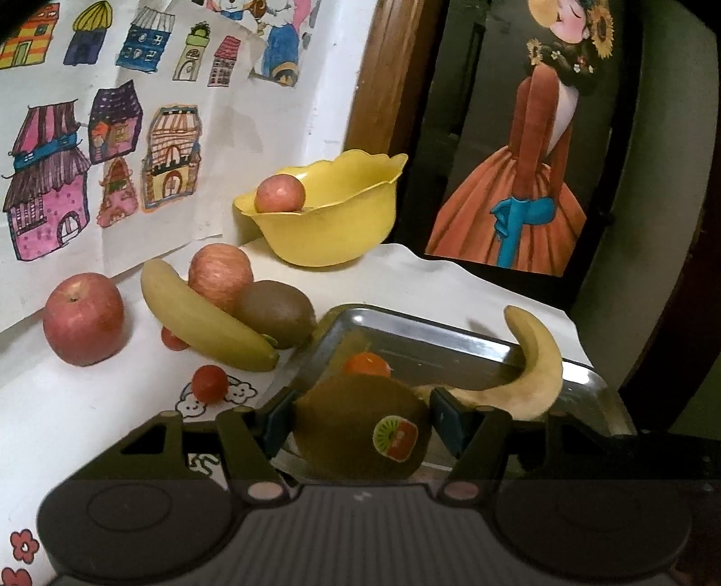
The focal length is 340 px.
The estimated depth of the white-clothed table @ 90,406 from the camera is 15.7 centimetres.
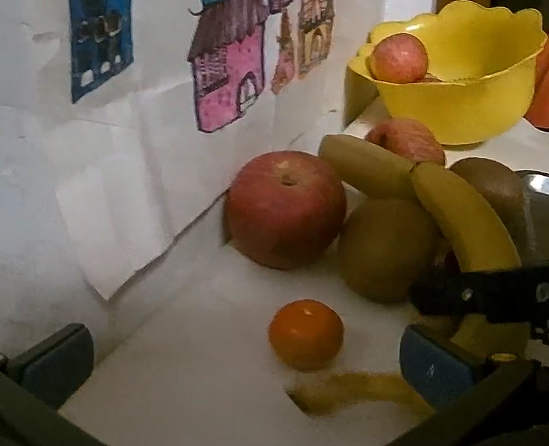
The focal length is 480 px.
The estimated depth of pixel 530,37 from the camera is 42.8 centimetres.
